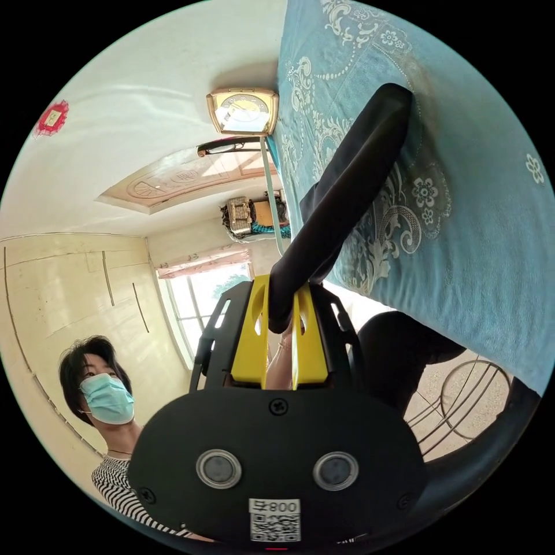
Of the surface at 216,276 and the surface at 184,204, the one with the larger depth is the surface at 216,276.
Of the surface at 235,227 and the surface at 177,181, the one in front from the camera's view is the surface at 177,181.
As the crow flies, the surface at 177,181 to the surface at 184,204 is 2.3 feet.
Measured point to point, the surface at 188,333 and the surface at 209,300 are 4.6 feet apart.
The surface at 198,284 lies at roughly 12.9 feet from the camera.
